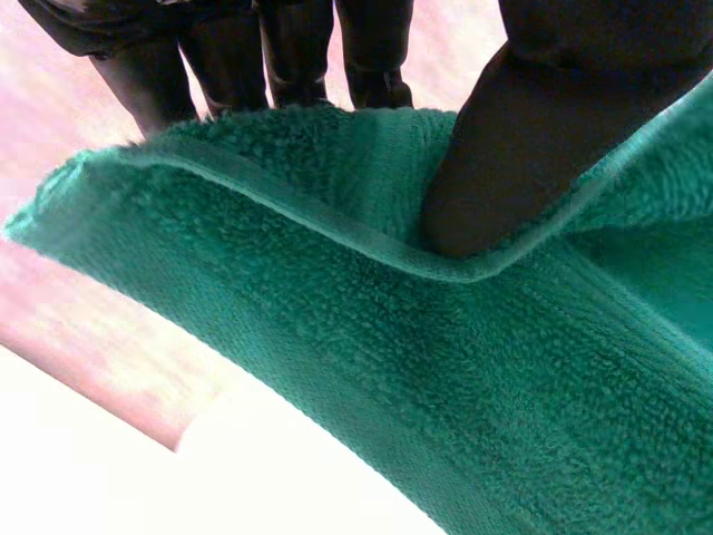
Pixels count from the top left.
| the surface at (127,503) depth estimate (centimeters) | 48.6 |
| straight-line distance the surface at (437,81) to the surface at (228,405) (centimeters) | 57.2 |
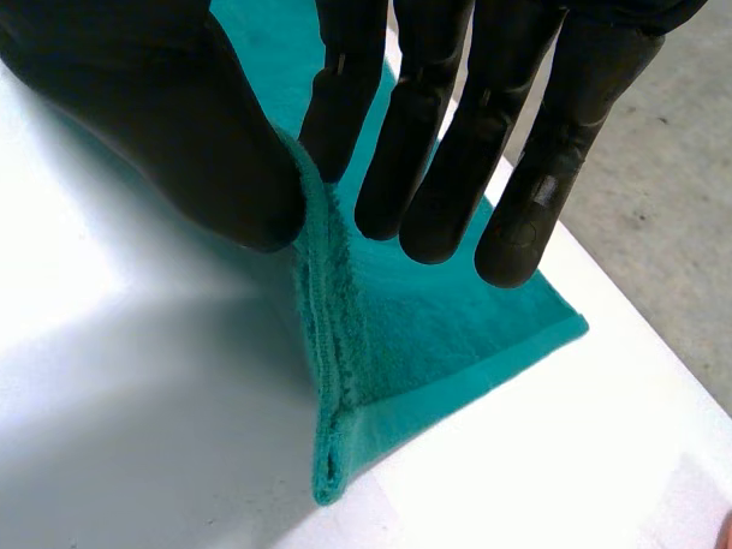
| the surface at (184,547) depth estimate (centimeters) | 13.5 |
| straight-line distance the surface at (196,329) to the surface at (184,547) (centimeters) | 7.4 |
